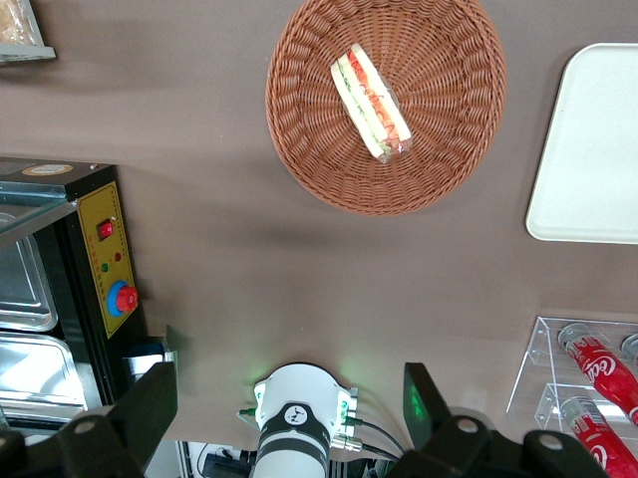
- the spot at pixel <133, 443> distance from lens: 11.5 centimetres
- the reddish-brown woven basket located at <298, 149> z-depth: 53.2 centimetres
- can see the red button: Yes
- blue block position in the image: Blue block not visible
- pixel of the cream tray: <598, 149>
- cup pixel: Cup not visible
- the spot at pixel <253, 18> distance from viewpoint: 49.9 centimetres
